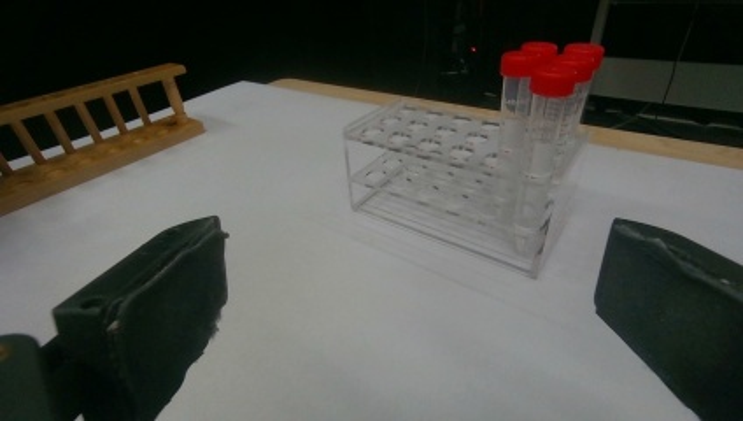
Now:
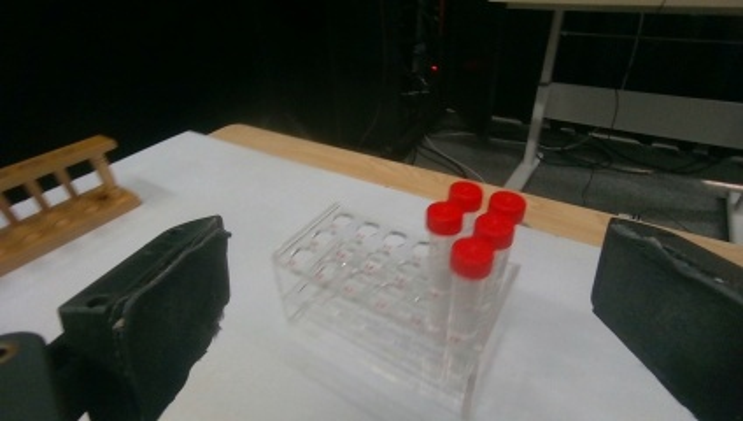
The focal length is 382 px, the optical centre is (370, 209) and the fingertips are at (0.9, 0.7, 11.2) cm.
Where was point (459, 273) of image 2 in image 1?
[539, 94]
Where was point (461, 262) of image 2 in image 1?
[544, 78]
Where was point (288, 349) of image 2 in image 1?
[354, 228]
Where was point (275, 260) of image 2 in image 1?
[346, 134]
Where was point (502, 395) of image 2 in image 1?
[570, 262]
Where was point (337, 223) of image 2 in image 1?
[402, 112]
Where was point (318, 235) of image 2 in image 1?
[385, 120]
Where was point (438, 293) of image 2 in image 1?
[511, 151]
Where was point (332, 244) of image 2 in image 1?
[399, 126]
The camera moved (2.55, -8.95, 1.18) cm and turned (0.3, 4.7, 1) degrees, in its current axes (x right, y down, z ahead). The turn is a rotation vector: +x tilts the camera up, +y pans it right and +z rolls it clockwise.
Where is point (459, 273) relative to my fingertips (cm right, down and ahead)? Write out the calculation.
In image 1: (539, 94)
Lens distortion: small
Corrected for the turn = (539, 94) rotated by (-0.3, -4.7, -1) degrees = (501, 97)
Parallax in y = 97 - 273 = -176 px
Pixels from centre = 97 - 209 = -112 px
Depth = (focal length * move down - pixels from centre * move ahead) / parallax = (382 * (-8.95) - (-112) * 1.18) / (-176) = (-3418.9 - (-132.16)) / (-176) = -3286.74 / (-176) = 18.7 cm
Right of the camera = (x - centre x) * depth / focal length = (459 - 370) * 18.7 / 382 = 4.4 cm
Down from the camera = (y - centre y) * depth / focal length = (273 - 209) * 18.7 / 382 = 3.1 cm
From the fingertips = (right, down, depth) - fingertips = (4.4, 3.1, 18.7) - (0.9, 0.7, 11.2) = (3.5, 2.4, 7.5) cm
Between the fingers? no
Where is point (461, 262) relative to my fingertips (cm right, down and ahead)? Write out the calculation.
In image 1: (544, 78)
Lens distortion: small
Corrected for the turn = (544, 78) rotated by (-0.3, -4.7, -1) degrees = (505, 82)
Parallax in y = 82 - 262 = -180 px
Pixels from centre = 82 - 209 = -127 px
Depth = (focal length * move down - pixels from centre * move ahead) / parallax = (382 * (-8.95) - (-127) * 1.18) / (-180) = (-3418.9 - (-149.86)) / (-180) = -3269.04 / (-180) = 18.2 cm
Right of the camera = (x - centre x) * depth / focal length = (461 - 370) * 18.2 / 382 = 4.3 cm
Down from the camera = (y - centre y) * depth / focal length = (262 - 209) * 18.2 / 382 = 2.5 cm
From the fingertips = (right, down, depth) - fingertips = (4.3, 2.5, 18.2) - (0.9, 0.7, 11.2) = (3.4, 1.8, 7.0) cm
Between the fingers? no
